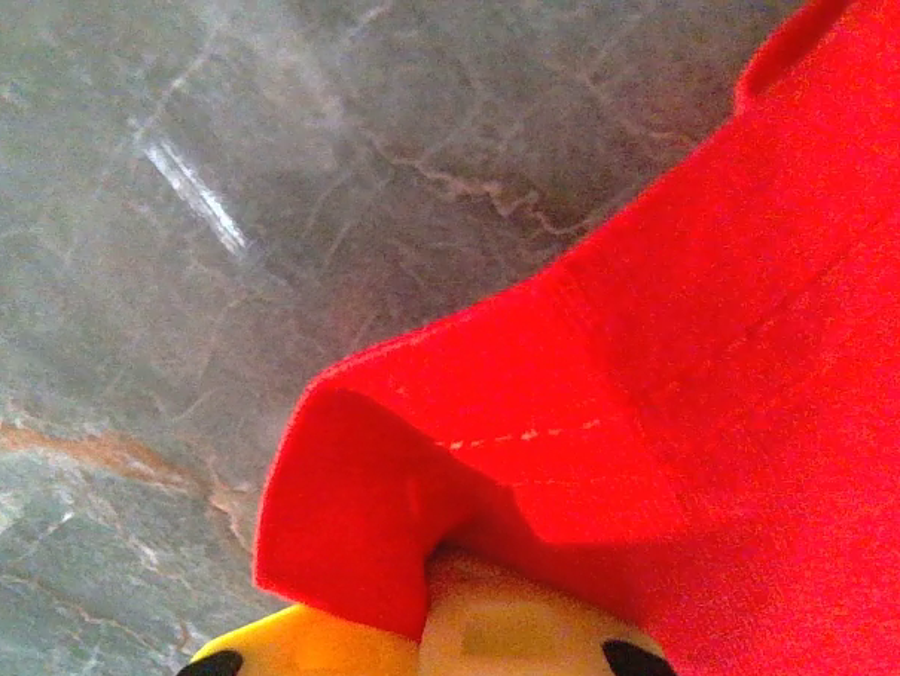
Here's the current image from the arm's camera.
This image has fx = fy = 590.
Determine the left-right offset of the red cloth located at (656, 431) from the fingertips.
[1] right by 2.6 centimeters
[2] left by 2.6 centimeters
1
